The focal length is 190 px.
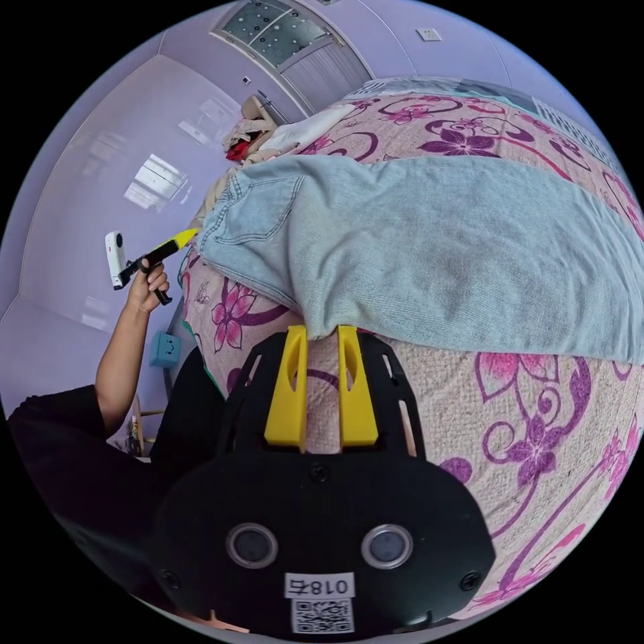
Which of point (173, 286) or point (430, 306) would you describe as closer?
point (430, 306)

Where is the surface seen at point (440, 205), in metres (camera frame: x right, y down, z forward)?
(0.140, -0.147, 0.174)

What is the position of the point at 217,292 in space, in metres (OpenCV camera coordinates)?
(-0.229, -0.075, 0.362)

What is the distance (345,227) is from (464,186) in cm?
17.4

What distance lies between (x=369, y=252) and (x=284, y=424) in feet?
0.562

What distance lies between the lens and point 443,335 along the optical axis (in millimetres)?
143

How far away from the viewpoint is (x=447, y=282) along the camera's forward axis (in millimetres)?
145

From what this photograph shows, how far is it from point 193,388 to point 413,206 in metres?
0.513

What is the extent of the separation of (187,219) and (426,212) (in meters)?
2.513

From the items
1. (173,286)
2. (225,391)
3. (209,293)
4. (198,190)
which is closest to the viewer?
(225,391)

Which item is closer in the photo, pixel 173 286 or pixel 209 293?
pixel 209 293

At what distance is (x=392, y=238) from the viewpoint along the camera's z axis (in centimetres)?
18.7

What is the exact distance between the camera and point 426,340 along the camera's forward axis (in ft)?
0.492

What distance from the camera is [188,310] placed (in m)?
0.436

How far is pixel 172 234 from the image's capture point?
5.258ft

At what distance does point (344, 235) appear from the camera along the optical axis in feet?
0.669

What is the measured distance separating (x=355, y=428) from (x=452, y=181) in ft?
0.990

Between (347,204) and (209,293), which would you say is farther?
(209,293)

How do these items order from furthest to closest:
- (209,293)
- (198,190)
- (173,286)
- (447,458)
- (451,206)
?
(173,286), (198,190), (209,293), (451,206), (447,458)

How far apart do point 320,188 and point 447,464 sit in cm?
35.7

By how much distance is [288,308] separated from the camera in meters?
0.251

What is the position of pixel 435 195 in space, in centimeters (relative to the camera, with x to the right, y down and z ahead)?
(14.2, -16.8, 18.0)

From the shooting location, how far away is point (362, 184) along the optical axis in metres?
0.221
